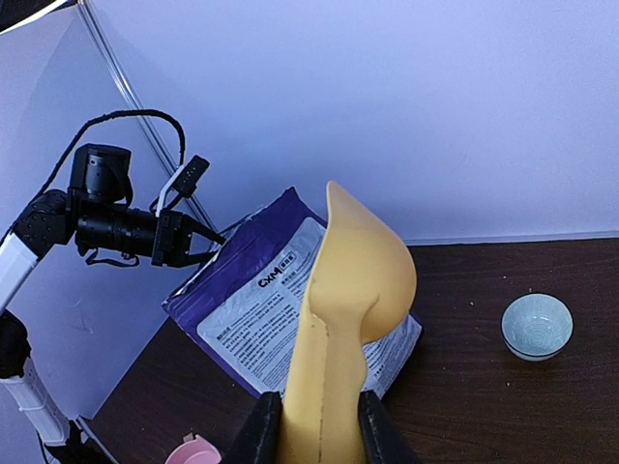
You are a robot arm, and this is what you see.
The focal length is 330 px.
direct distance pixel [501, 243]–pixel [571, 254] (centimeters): 15
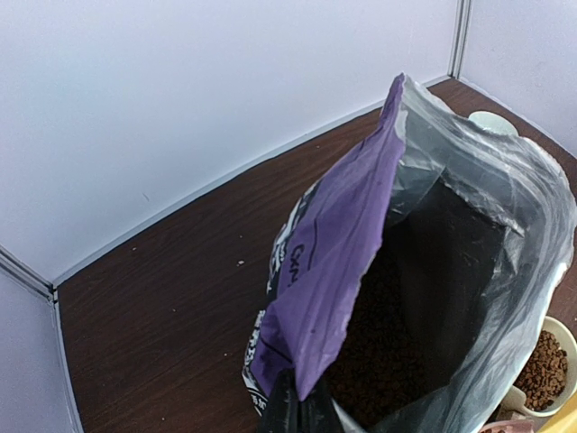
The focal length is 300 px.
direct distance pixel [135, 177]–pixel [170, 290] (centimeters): 21
